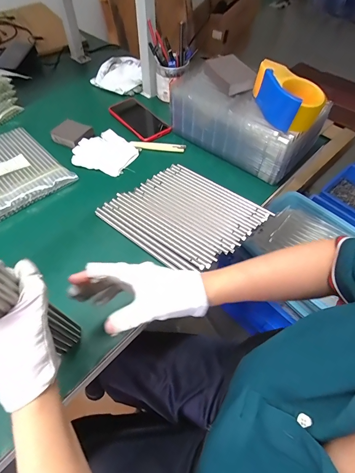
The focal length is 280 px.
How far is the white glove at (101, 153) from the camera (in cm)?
60.6
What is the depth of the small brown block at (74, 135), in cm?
62.6
